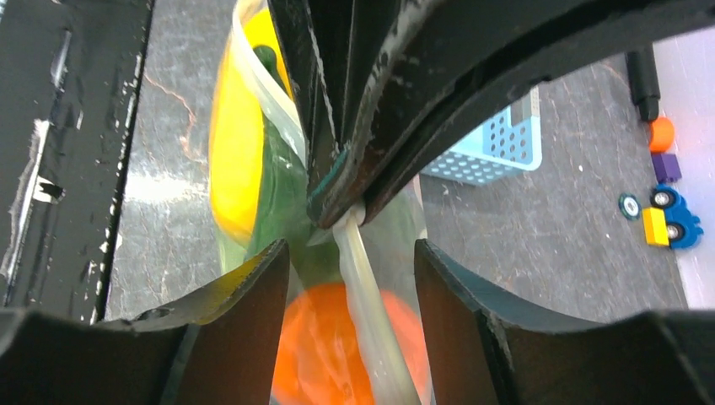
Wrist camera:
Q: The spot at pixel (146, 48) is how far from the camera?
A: 0.369 m
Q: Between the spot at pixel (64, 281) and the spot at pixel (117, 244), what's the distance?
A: 0.046 m
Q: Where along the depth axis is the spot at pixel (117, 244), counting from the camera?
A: 0.314 m
